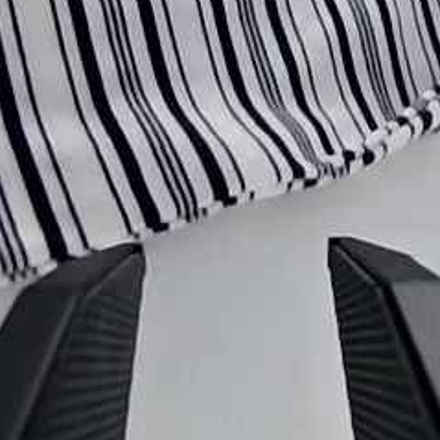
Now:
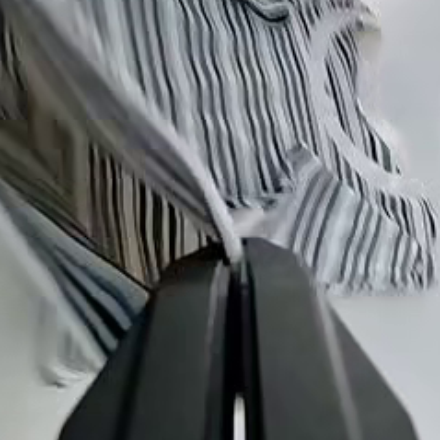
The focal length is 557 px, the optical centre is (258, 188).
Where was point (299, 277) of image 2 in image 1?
on the gripper
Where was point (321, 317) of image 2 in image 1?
on the gripper
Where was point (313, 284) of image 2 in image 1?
on the gripper
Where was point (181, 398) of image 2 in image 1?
on the gripper
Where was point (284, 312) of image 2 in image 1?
on the gripper
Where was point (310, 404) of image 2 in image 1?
on the gripper
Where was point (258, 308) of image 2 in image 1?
on the gripper
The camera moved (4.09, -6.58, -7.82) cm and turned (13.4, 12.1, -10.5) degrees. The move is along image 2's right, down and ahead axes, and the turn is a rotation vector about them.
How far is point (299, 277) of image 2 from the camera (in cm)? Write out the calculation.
Match in image 1: it moves with the camera, so can't triangulate
Depth by eye ≈ 8.2 cm
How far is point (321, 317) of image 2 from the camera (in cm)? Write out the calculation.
Match in image 1: it moves with the camera, so can't triangulate
Depth by eye ≈ 7.4 cm
